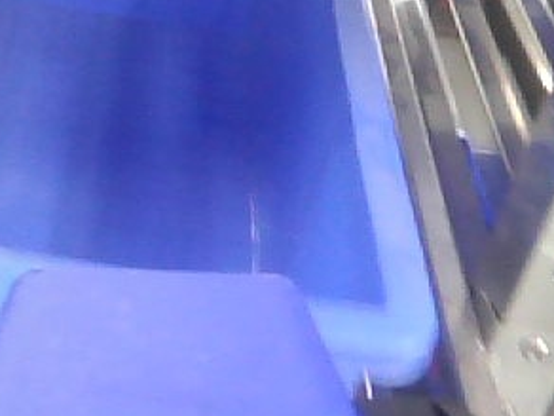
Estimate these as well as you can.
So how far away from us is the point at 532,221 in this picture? 0.497 m from the camera.
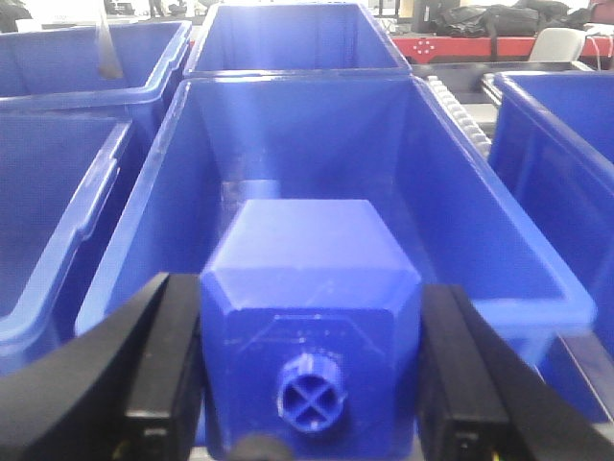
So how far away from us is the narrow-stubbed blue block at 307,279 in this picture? 0.085 m from the camera.
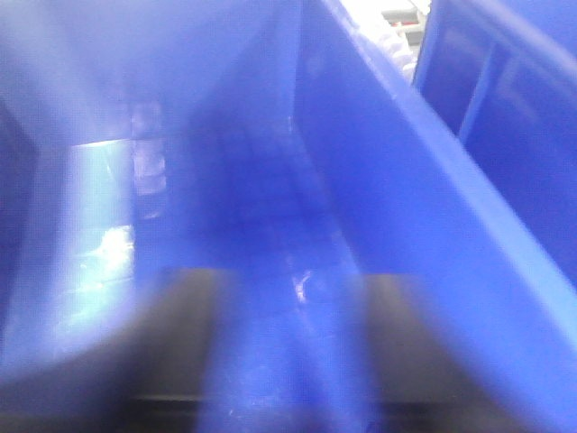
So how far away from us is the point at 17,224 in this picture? 0.407 m from the camera.
